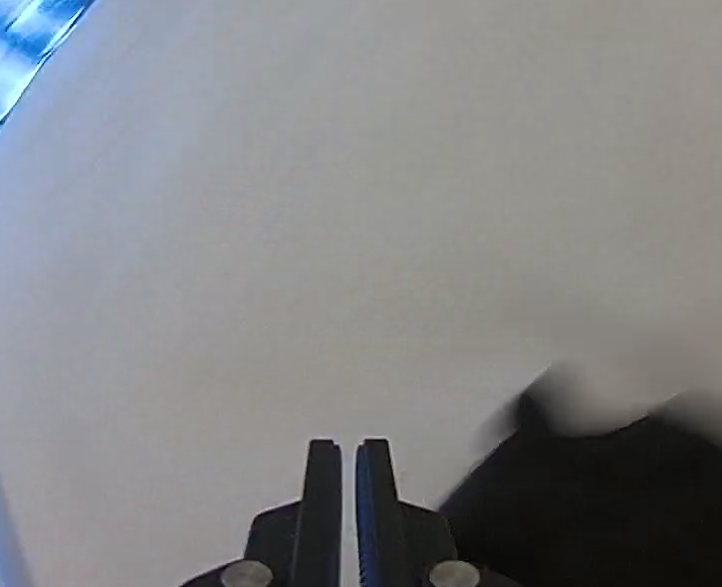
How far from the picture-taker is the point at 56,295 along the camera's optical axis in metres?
0.45

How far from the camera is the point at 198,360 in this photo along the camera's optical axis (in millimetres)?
312

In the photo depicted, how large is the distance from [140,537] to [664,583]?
242mm

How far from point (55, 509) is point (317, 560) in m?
0.31

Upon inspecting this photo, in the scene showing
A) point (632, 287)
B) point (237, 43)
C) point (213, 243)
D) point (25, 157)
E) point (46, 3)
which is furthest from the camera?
point (46, 3)

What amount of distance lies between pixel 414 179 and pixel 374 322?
7.2 centimetres

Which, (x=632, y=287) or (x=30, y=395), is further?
(x=30, y=395)

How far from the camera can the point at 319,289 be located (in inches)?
11.22

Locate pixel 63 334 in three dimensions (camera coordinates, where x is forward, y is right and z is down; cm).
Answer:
(41.7, -21.7, 3.0)

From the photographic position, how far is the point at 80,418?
35.5cm

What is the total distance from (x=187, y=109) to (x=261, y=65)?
7.9 cm

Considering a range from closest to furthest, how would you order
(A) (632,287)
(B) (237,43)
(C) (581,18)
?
(A) (632,287), (C) (581,18), (B) (237,43)

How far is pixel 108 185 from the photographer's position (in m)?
0.49

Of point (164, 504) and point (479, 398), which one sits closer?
point (479, 398)

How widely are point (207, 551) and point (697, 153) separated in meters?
0.26

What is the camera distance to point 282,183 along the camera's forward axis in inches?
13.39

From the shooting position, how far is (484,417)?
0.688ft

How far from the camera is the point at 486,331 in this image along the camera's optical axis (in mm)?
226

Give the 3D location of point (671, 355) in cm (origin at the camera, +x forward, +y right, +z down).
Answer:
(18.1, 10.0, 2.0)

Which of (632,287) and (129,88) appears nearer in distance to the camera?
(632,287)

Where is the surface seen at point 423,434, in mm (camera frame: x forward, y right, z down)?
(221, 23, 51)

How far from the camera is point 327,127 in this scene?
0.34 meters

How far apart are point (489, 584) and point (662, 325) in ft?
0.46
